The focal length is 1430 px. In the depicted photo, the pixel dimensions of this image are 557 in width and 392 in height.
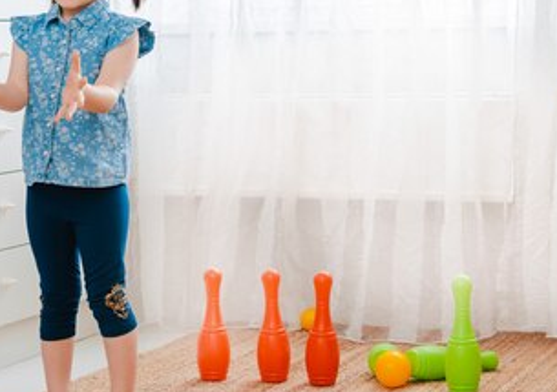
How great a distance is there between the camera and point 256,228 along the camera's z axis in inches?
146

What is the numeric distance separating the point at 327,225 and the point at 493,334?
0.49 meters

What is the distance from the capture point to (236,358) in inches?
130

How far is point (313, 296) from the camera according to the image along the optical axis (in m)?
3.62

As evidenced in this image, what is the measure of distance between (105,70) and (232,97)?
3.36ft

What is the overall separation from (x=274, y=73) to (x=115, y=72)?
3.33ft

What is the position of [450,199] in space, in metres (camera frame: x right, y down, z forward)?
(0.41, 0.01, 3.43)

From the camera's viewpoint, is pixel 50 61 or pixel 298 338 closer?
pixel 50 61

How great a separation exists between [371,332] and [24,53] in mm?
1288

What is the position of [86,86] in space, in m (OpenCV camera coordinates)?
(-0.33, -0.19, 2.49)

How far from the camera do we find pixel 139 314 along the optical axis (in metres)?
3.74

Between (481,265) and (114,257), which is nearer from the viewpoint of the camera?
(114,257)

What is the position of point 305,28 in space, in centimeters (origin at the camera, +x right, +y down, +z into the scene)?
(7, -42, 353)

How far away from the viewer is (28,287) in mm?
3432

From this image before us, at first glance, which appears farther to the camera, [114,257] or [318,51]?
[318,51]

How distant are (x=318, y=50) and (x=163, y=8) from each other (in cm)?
43

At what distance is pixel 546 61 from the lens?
3358mm

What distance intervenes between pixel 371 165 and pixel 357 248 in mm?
218

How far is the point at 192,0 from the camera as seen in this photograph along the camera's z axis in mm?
3609

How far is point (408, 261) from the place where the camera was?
3.49 metres

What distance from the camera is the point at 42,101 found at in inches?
104
